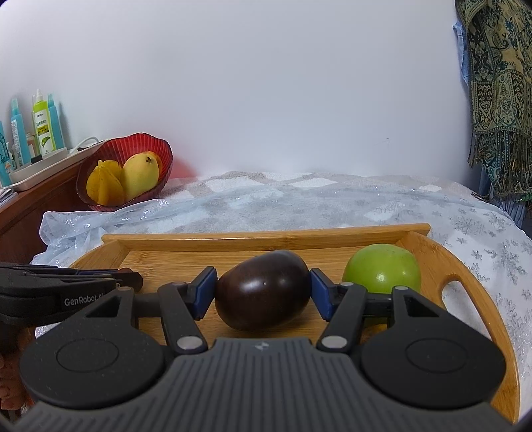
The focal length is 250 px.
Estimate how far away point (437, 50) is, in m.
0.368
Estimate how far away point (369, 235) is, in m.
0.231
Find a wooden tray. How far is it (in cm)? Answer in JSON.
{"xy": [266, 240], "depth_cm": 24.2}
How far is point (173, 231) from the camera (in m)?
0.313
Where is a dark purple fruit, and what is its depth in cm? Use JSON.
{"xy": [263, 294], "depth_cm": 11.5}
